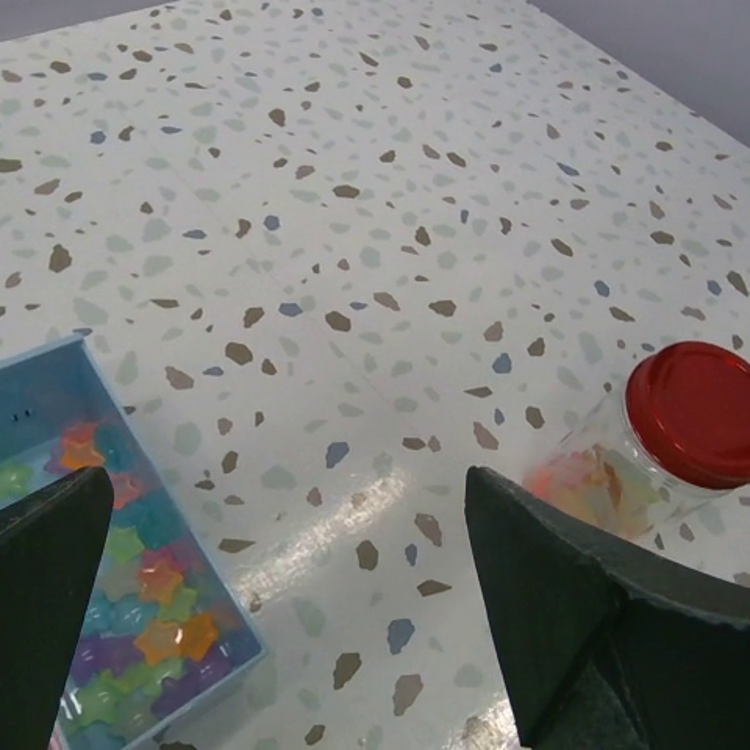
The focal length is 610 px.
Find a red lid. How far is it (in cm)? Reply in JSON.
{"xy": [707, 414], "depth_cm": 24.6}
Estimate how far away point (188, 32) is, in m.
0.57
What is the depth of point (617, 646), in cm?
7.4
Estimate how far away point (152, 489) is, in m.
0.28
